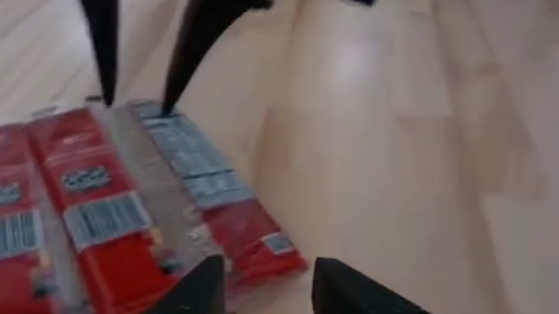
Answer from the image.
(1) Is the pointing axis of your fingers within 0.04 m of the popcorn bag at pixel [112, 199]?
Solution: no
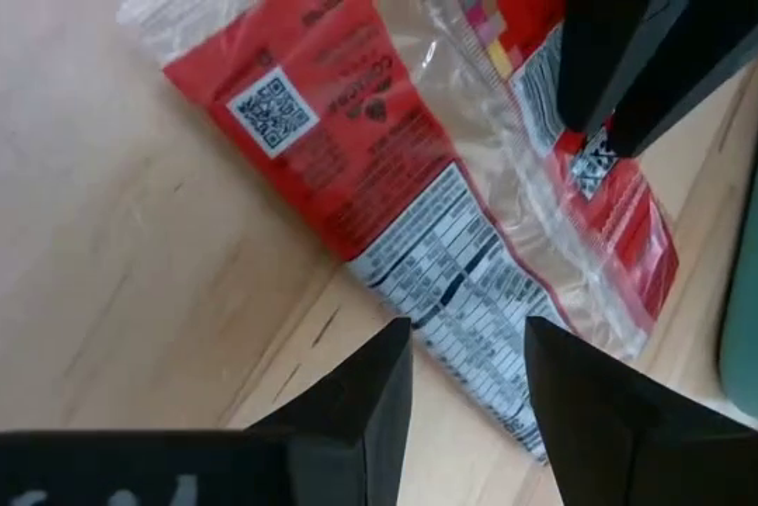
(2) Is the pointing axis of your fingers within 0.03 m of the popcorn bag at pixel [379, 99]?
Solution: no
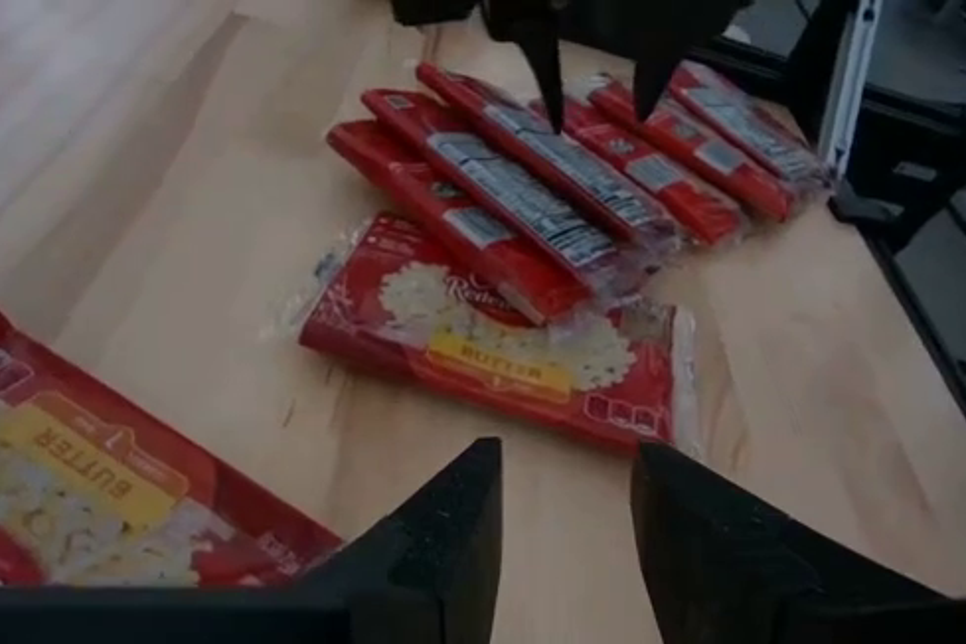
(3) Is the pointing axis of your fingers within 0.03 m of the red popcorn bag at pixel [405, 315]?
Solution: no
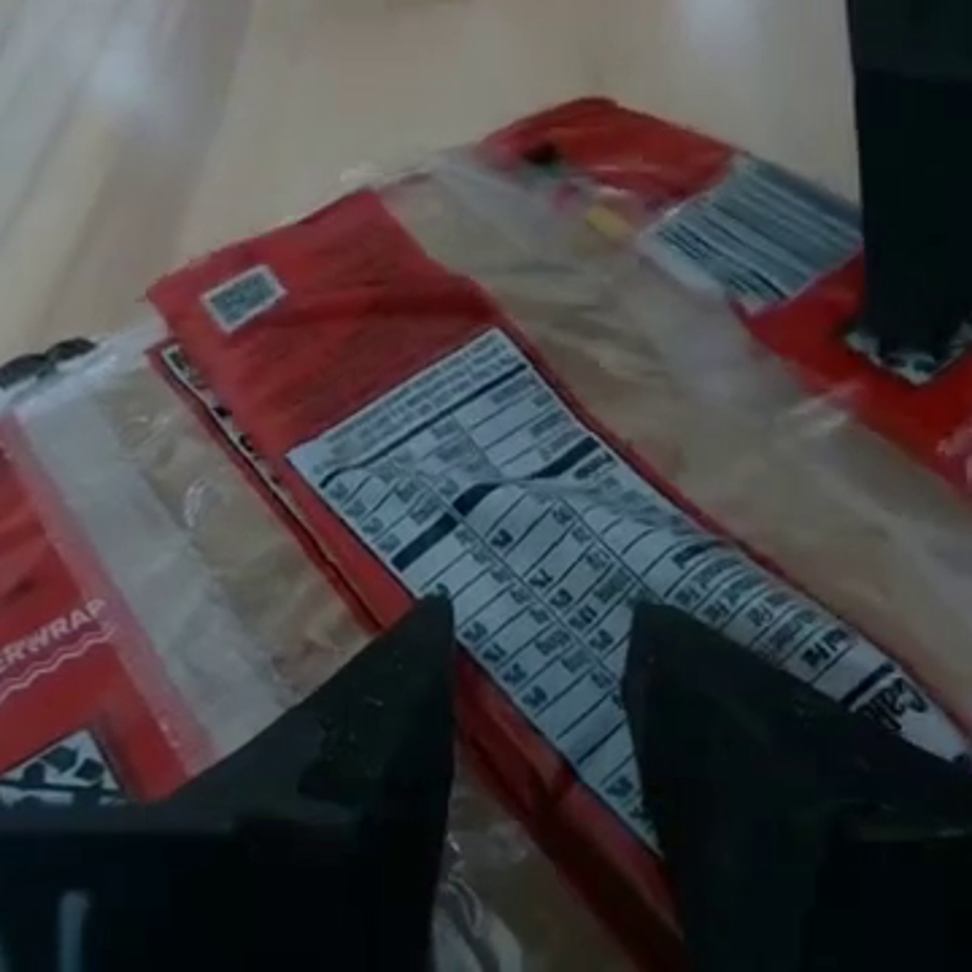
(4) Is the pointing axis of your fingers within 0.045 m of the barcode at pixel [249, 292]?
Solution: no
